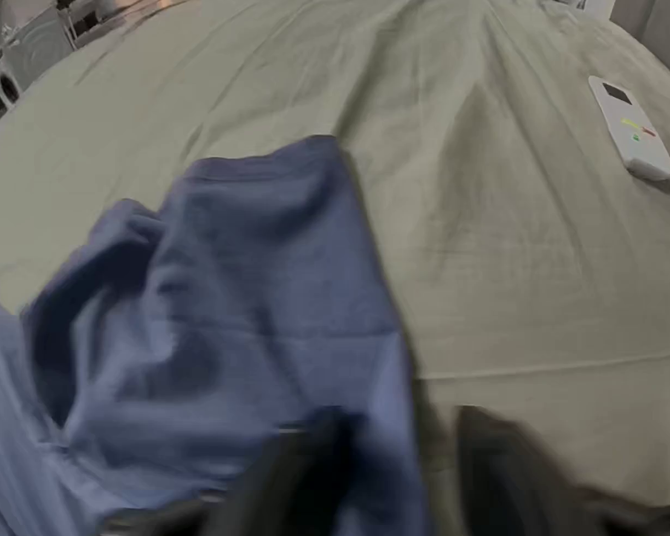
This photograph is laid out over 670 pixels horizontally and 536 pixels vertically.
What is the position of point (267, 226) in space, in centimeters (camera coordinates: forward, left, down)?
(14.4, 3.2, -1.9)

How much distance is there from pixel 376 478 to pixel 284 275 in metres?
0.087

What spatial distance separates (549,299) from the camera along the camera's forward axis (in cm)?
11.2

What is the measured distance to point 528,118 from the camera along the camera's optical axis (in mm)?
169

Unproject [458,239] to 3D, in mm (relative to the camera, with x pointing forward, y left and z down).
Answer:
(131, -55, -13)

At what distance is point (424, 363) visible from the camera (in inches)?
4.28

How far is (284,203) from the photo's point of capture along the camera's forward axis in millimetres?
146

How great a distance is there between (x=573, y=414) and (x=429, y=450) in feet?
0.201

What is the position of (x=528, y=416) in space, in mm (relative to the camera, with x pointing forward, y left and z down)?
(92, -70, 57)

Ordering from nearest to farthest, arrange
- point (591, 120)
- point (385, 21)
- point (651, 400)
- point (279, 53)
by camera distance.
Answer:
point (651, 400) → point (591, 120) → point (279, 53) → point (385, 21)

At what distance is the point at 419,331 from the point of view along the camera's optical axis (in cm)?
11.5

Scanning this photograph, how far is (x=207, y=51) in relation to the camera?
27.9cm

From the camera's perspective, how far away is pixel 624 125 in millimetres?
150

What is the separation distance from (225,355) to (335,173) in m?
0.100

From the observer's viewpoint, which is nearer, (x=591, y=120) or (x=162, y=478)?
(x=162, y=478)

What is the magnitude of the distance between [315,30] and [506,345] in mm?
333

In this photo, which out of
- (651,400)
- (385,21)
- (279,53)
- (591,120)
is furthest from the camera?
(385,21)

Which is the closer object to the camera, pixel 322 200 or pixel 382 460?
pixel 382 460

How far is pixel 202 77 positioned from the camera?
24.2cm

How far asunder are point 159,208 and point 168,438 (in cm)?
12.3

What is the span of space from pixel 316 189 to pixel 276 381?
8.9 centimetres

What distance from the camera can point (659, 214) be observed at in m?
0.122

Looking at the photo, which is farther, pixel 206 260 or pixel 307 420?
pixel 206 260
